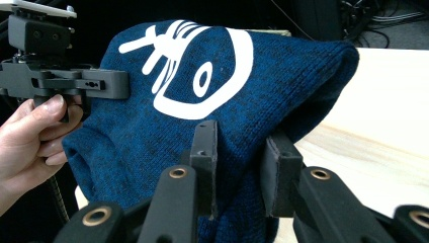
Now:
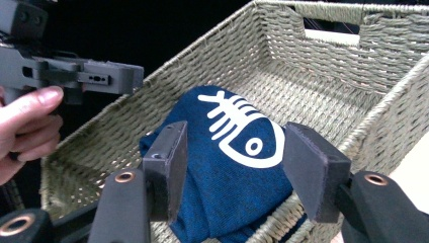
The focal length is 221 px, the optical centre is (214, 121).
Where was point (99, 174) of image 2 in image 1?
hidden
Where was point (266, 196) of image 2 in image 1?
hidden
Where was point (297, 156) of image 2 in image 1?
on the gripper
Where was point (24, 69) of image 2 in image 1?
moved
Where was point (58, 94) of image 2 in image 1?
moved
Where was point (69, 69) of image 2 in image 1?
moved
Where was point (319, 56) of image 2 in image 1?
hidden
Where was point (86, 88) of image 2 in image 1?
moved
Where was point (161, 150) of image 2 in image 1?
on the gripper
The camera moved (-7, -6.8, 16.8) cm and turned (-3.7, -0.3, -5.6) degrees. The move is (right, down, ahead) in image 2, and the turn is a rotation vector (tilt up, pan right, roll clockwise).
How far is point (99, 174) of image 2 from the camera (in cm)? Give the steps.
Match in image 1: hidden, so can't triangulate
Depth: about 32.2 cm
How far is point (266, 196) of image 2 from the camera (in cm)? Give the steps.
Match in image 1: hidden, so can't triangulate
Depth: about 21.2 cm
